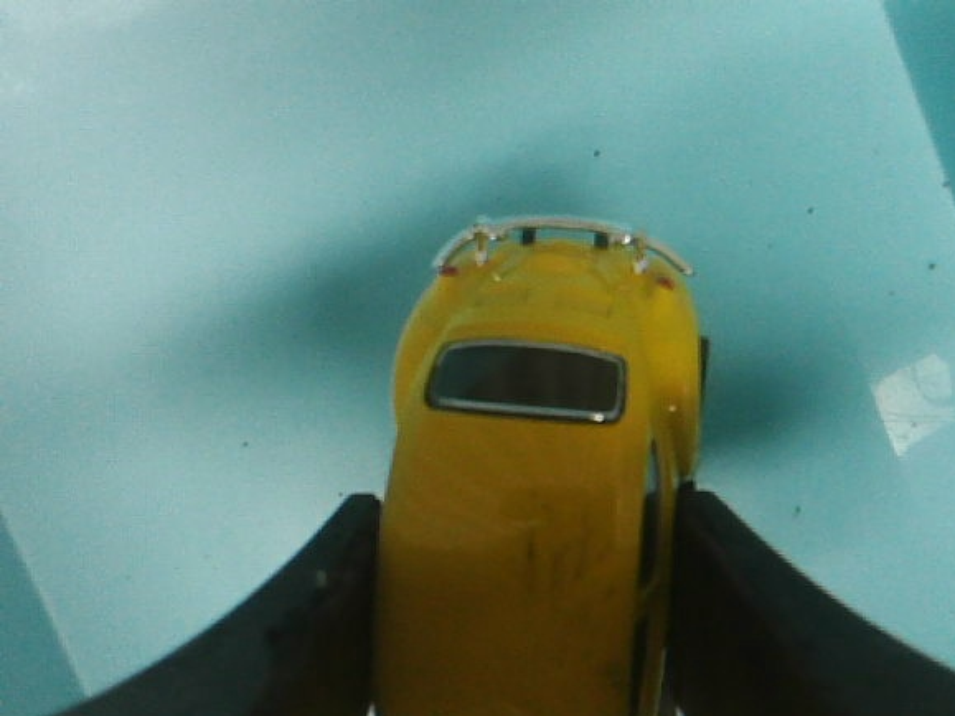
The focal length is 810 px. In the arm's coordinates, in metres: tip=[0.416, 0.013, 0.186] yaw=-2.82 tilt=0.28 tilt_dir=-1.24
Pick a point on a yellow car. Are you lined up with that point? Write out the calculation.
Yellow car: pixel (548, 388)
Where the gripper would land: (526, 594)
Error right in the image ≈ 0.002 m
Error up in the image ≈ 0.031 m
Image right, in the arm's axes = (cos(yaw), sin(yaw)) = (cos(-2.82), sin(-2.82)) = (-0.949, -0.316)
Image up, in the arm's axes = (-sin(yaw), cos(yaw)) = (0.316, -0.949)
Move = error right * image right + error up * image up = 0.002 * (-0.949, -0.316) + 0.031 * (0.316, -0.949) = (0.008, -0.030) m
New position = tip + move = (0.416, 0.013) + (0.008, -0.030) = (0.424, -0.017) m
Length of the move = sqrt(0.008^2 + (-0.030)^2) = 0.031 m
Lined up (within 0.02 m)? 0.031 >= 0.02, so no
